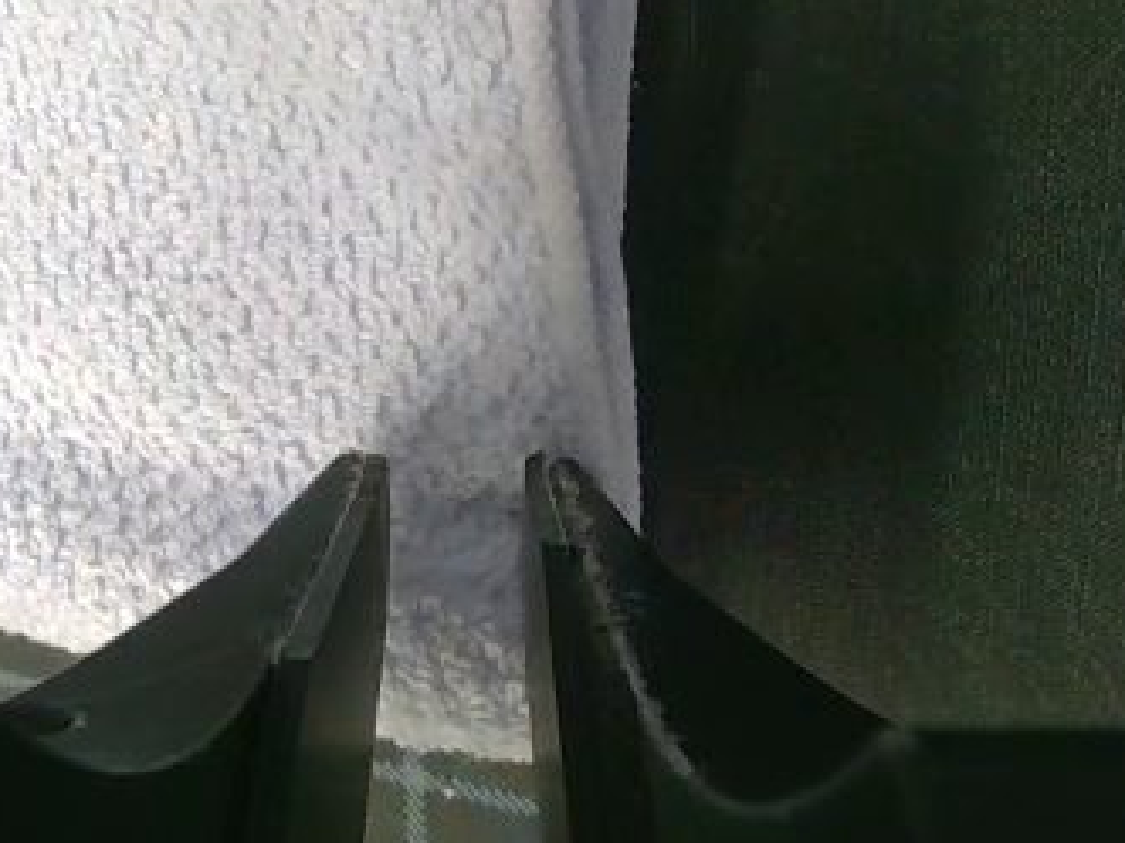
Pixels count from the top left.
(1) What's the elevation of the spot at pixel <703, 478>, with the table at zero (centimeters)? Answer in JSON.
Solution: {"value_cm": 0.0}
